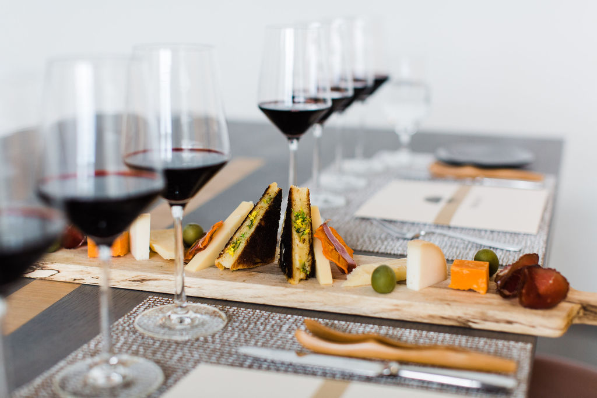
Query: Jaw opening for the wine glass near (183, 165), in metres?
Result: 0.082 m
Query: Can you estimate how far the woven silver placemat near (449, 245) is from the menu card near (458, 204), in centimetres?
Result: 17.9 cm
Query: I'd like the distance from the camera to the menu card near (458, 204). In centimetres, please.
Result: 125.3 cm
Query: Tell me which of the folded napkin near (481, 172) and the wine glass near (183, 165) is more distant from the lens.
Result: the folded napkin
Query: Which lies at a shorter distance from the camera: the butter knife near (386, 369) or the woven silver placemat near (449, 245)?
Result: the butter knife
